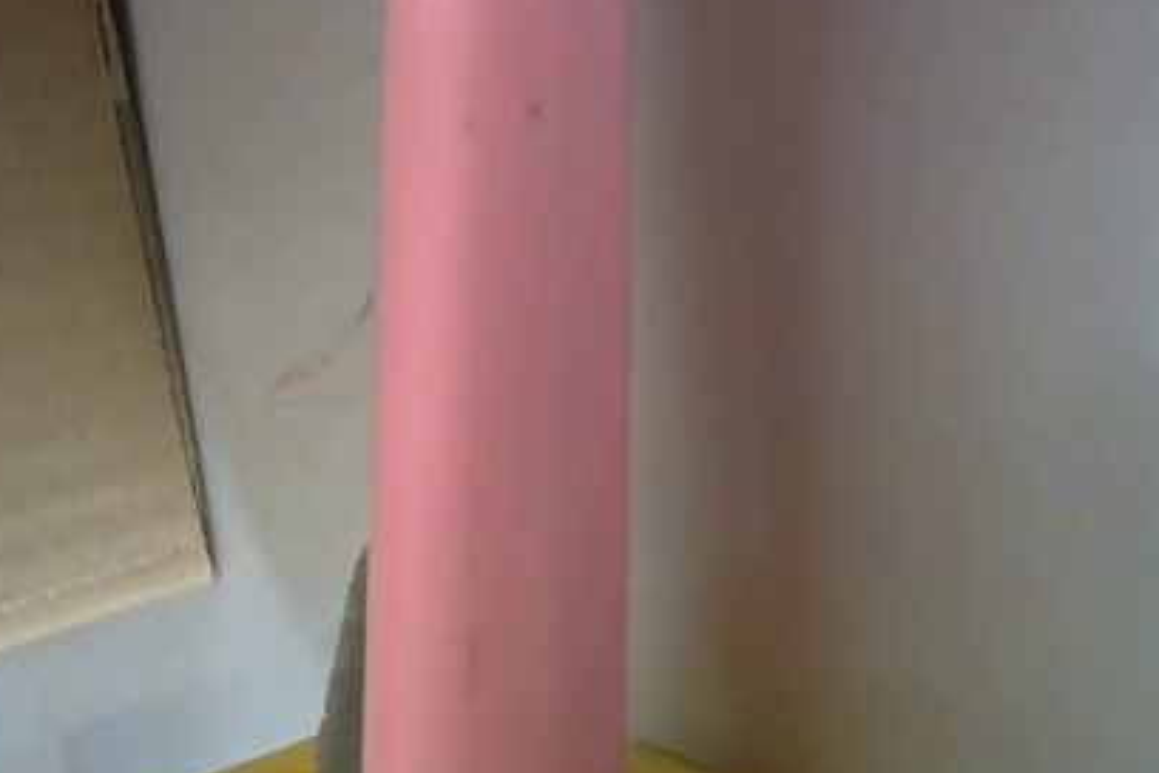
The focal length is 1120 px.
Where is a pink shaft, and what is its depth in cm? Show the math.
Pixel: (498, 558)
Edge pixels: (379, 391), (626, 398)
Size in pixels = √((626 - 379)² + (398 - 391)²) = 247 px
Actual size ≈ 1.2 cm
Depth = focal length × actual size / size in pixels = 1120 × 1.2 / 247 = 5.4 cm
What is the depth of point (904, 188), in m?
0.063
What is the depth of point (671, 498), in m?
0.083
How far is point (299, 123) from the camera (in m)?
0.116
